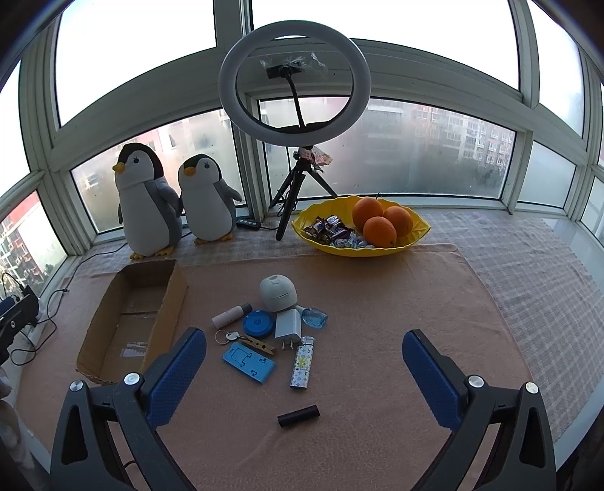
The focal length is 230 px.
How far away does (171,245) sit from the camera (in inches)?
21.39

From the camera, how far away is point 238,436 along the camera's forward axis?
22.9 centimetres

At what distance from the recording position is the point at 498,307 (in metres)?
0.333

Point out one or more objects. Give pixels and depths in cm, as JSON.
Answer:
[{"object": "patterned lighter", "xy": [302, 362], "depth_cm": 30.1}, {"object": "peach mat", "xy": [377, 302], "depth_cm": 38.0}, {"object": "white charger", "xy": [289, 324], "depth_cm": 33.2}, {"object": "black cylinder", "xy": [298, 414], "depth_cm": 24.0}]

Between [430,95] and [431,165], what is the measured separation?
0.232 m

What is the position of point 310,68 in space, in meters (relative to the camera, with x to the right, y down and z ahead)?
(0.015, -0.374, 0.335)

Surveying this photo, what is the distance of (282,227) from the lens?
0.526 metres

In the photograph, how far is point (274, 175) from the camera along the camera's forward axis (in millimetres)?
576

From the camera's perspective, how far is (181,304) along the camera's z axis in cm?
39.5

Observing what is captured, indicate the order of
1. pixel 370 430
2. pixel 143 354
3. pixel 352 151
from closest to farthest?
1. pixel 370 430
2. pixel 143 354
3. pixel 352 151

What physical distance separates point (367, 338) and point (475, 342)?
0.194 meters

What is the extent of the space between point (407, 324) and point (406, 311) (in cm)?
2.6

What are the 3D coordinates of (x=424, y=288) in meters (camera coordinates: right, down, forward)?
(0.226, 0.049, 0.392)

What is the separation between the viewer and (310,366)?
0.980ft

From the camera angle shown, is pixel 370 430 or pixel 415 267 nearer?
pixel 370 430

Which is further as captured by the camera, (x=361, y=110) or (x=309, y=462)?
(x=361, y=110)

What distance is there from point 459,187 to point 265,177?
2.040ft

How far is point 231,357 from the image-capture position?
316mm
